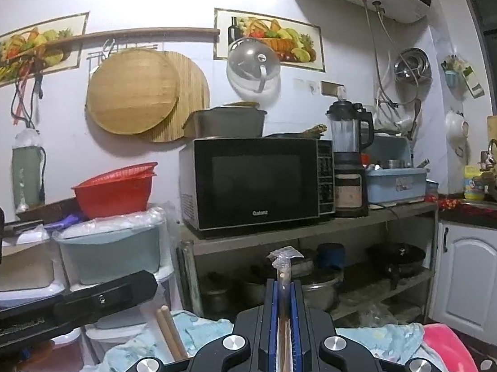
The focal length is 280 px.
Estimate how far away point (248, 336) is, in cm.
8.4
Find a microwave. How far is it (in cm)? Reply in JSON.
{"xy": [234, 182], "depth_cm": 76.8}
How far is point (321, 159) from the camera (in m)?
0.888
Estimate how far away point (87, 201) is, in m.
0.645
